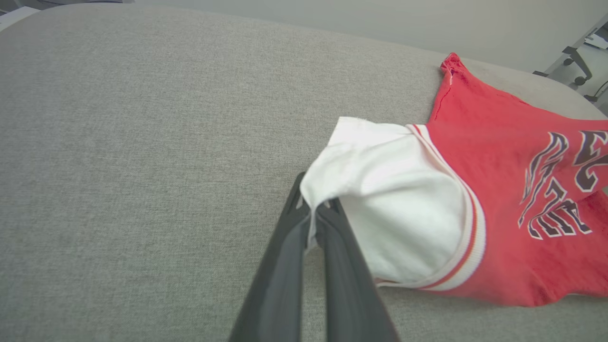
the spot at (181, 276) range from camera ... 0.139 m.
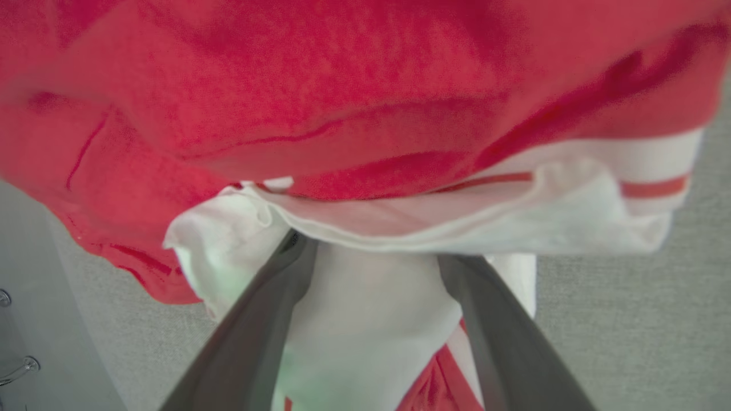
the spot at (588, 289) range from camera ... 0.096 m.
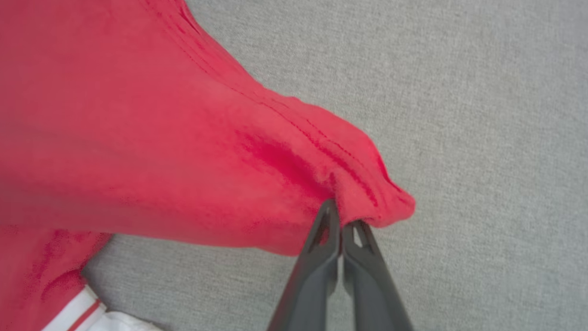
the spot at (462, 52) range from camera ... 0.208 m.
